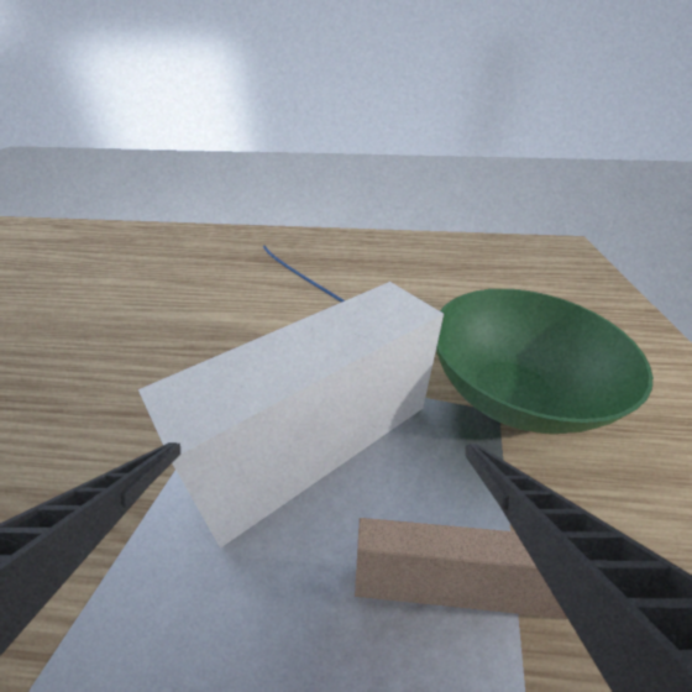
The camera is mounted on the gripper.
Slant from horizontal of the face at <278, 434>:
90°
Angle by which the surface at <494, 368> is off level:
1°
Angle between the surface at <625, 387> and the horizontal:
66°
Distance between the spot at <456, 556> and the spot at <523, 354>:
264 millimeters
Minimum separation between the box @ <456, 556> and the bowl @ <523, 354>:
83 millimeters
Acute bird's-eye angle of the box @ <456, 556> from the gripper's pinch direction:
5°
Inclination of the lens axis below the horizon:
41°
